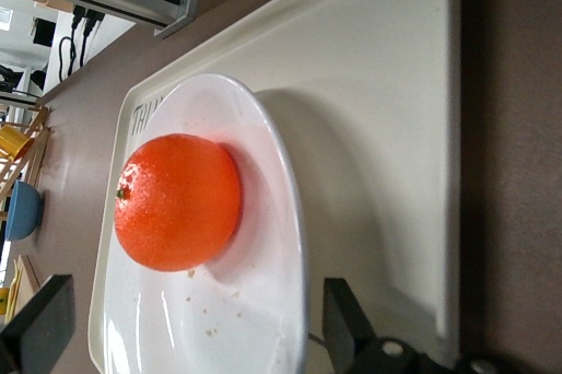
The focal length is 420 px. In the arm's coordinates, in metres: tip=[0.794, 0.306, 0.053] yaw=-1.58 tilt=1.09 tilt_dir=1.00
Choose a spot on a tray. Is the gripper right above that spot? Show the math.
Tray: at (349, 59)
Spot straight below the gripper: (287, 287)
Offset right in the picture ≈ 0.043 m
Offset up in the picture ≈ 0.094 m
Picture right, in the arm's axes = (cos(yaw), sin(yaw)) = (cos(-1.58), sin(-1.58)) = (-0.009, -1.000)
Picture up, in the arm's axes = (-sin(yaw), cos(yaw)) = (1.000, -0.009)
Move = offset right × picture right + offset up × picture up = 0.043 × (-0.009, -1.000) + 0.094 × (1.000, -0.009) = (0.094, -0.044) m
Goal = tip + move = (0.794, 0.306) + (0.094, -0.044) = (0.888, 0.262) m
Distance to move = √(0.094² + (-0.044)²) = 0.104 m
Lined up (within 0.02 m)? 0.104 ≥ 0.02, so no
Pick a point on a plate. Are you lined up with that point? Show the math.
Plate: at (218, 327)
Spot straight below the gripper: (287, 287)
Offset right in the picture ≈ -0.063 m
Offset up in the picture ≈ -0.019 m
Picture right, in the arm's axes = (cos(yaw), sin(yaw)) = (cos(-1.58), sin(-1.58)) = (-0.009, -1.000)
Picture up, in the arm's axes = (-sin(yaw), cos(yaw)) = (1.000, -0.009)
Move = offset right × picture right + offset up × picture up = -0.063 × (-0.009, -1.000) + (-0.019) × (1.000, -0.009) = (-0.018, 0.063) m
Goal = tip + move = (0.794, 0.306) + (-0.018, 0.063) = (0.776, 0.369) m
Distance to move = √((-0.018)² + 0.063²) = 0.066 m
Lined up (within 0.02 m)? 0.066 ≥ 0.02, so no
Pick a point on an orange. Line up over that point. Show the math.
Orange: at (178, 190)
Spot straight below the gripper: (287, 287)
Offset right in the picture ≈ -0.028 m
Offset up in the picture ≈ 0.045 m
Picture right, in the arm's axes = (cos(yaw), sin(yaw)) = (cos(-1.58), sin(-1.58)) = (-0.009, -1.000)
Picture up, in the arm's axes = (-sin(yaw), cos(yaw)) = (1.000, -0.009)
Move = offset right × picture right + offset up × picture up = -0.028 × (-0.009, -1.000) + 0.045 × (1.000, -0.009) = (0.045, 0.028) m
Goal = tip + move = (0.794, 0.306) + (0.045, 0.028) = (0.839, 0.334) m
Distance to move = √(0.045² + 0.028²) = 0.053 m
Lined up before moving (within 0.02 m)? 0.053 ≥ 0.02, so no
